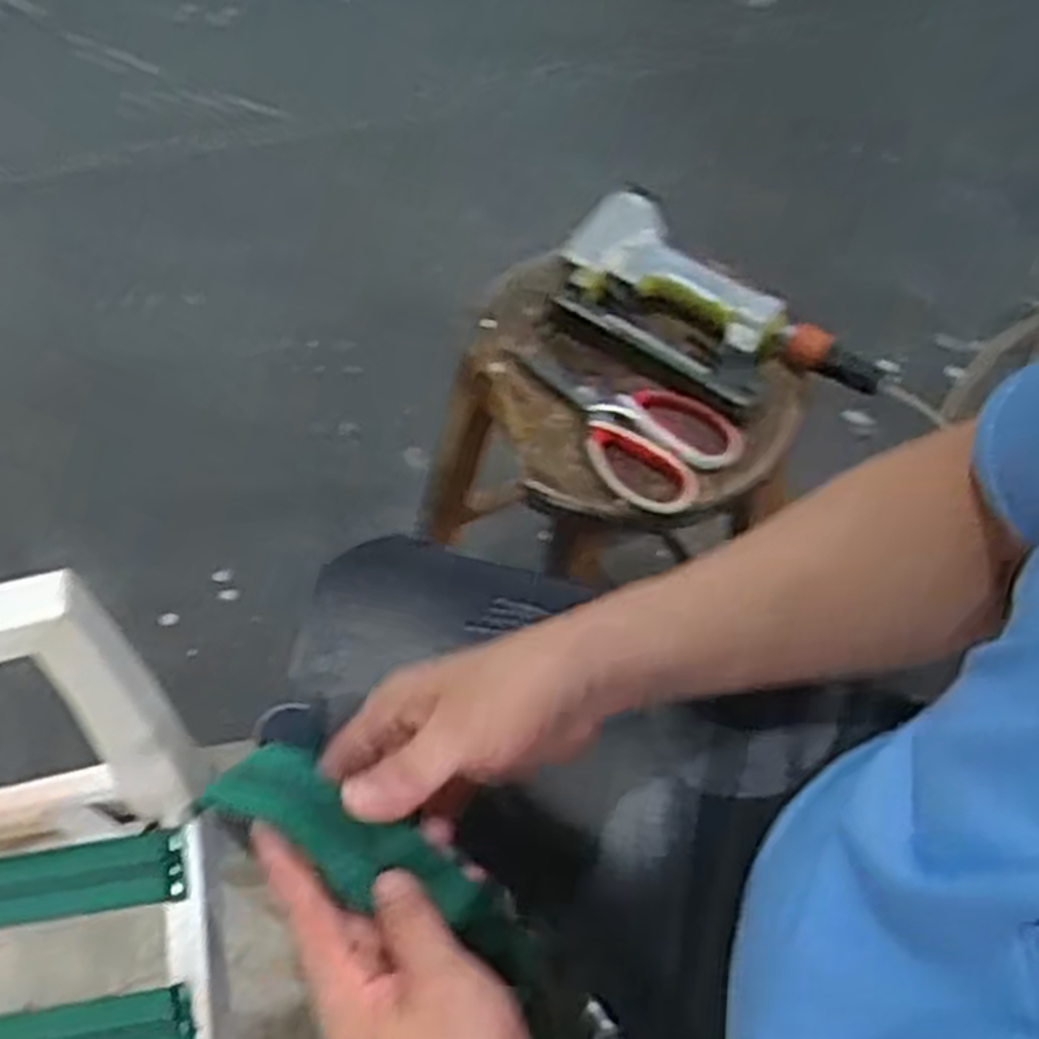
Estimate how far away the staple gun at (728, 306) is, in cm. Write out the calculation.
Edges: (606, 195), (876, 394)
True span across the line of sight ≈ 24.1 cm
Apparent span = √((876 - 606)² + (394 - 195)²) = 335 px
Focal length ≈ 1050 px
Distance from the camera = focal length × true span / apparent span = 1050 × 24.1 / 335 = 75.5 cm
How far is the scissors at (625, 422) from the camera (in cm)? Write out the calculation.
Edges: (512, 363), (743, 434)
True span across the line of sight ≈ 17.5 cm
Apparent span = √((743 - 512)² + (434 - 363)²) = 242 px
Distance from the camera = focal length × true span / apparent span = 1050 × 17.5 / 242 = 75.9 cm
